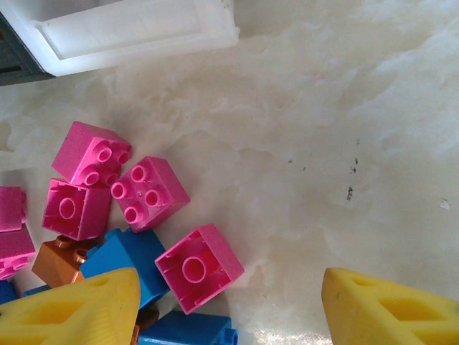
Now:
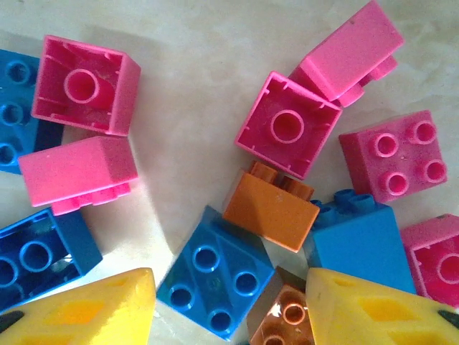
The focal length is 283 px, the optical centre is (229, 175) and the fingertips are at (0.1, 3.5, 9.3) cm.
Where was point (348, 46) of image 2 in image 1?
[68, 151]
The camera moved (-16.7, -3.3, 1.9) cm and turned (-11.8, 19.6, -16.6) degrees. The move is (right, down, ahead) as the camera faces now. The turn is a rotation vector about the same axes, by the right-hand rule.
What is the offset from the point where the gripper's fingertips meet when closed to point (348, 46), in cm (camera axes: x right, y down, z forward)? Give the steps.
In image 1: (68, 151)
Lens distortion: small
Without the rotation = (68, 151) rotated by (11.8, -19.6, 16.6) degrees = (-86, -11)
Disparity in x = -86 - 348 = -434 px
Pixels from centre = -86 - 229 = -315 px
Depth = (focal length × move right - pixels from centre × move ahead) / disparity = (283 × (-16.7) - (-315) × 1.9) / (-434) = (-4726.1 - (-598.5)) / (-434) = -4127.6 / (-434) = 9.5 cm
Right of the camera = (x - centre x) × depth / focal length = (348 - 229) × 9.5 / 283 = 4.0 cm
Down from the camera = (y - centre y) × depth / focal length = (46 - 175) × 9.5 / 283 = -4.3 cm
From the fingertips = (right, down, depth) - fingertips = (4.0, -4.3, 9.5) - (0.1, 3.5, 9.3) = (3.9, -7.8, 0.2) cm
Between the fingers? no
